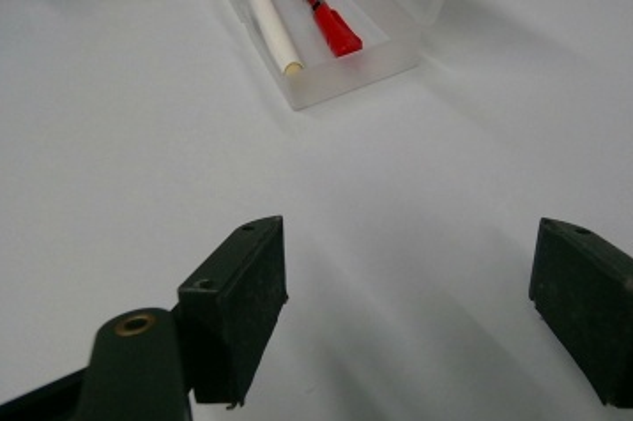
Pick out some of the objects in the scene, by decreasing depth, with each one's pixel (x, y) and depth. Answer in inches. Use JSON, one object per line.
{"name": "translucent plastic box", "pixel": [389, 30], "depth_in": 8.1}
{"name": "red marker", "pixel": [340, 38], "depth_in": 7.6}
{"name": "white marker", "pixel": [278, 41], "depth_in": 7.5}

